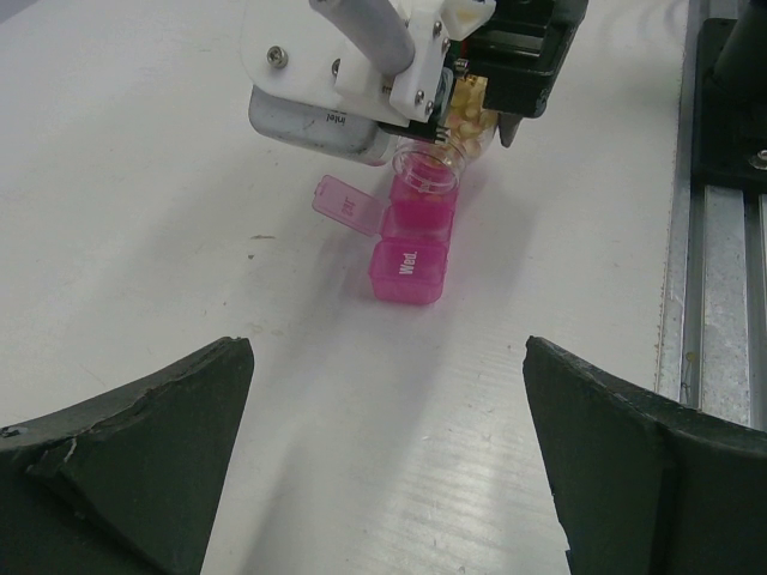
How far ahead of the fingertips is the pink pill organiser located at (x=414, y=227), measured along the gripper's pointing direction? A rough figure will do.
11 centimeters ahead.

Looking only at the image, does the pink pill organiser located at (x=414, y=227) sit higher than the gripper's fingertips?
Yes.

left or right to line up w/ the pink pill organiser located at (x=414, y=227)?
It's right for the pink pill organiser located at (x=414, y=227).

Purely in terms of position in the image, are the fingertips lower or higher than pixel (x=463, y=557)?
The fingertips are higher in the image.

